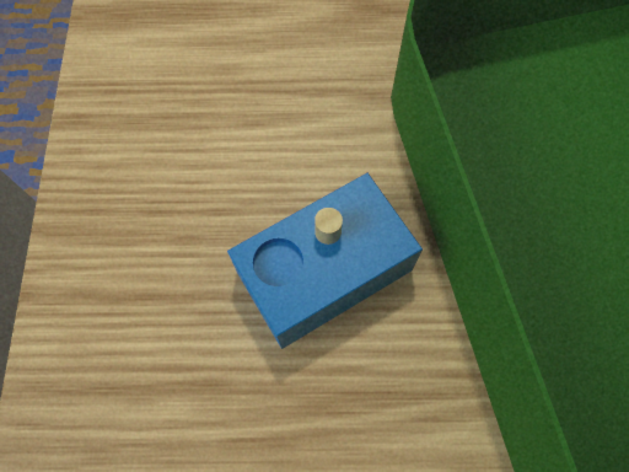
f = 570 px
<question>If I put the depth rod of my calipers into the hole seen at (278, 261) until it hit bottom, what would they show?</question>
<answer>0.005 m.</answer>
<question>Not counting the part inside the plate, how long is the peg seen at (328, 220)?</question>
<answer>0.014 m.</answer>
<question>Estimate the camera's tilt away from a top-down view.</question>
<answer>21°.</answer>
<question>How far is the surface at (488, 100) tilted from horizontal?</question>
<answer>0°.</answer>
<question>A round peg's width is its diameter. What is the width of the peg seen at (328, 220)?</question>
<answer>0.012 m.</answer>
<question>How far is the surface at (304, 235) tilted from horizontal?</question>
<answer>0°.</answer>
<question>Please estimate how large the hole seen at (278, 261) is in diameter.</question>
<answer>0.023 m.</answer>
